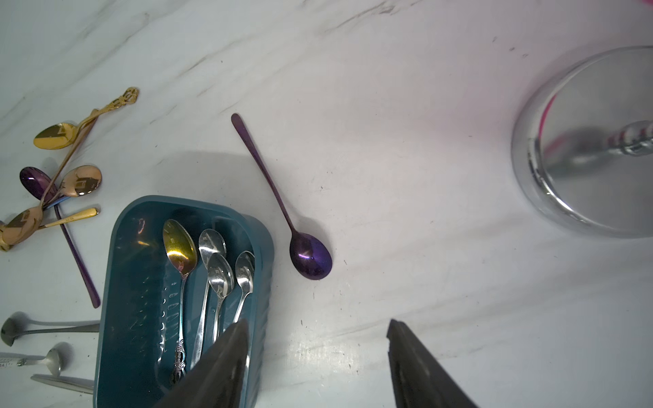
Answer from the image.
The lateral offset of the purple spoon @ <310, 256> from the gripper fingertips is 0.9cm to the left.
In the pointing direction, the distance still to close between the jaws and the purple spoon @ <310, 256> is 13.0cm.
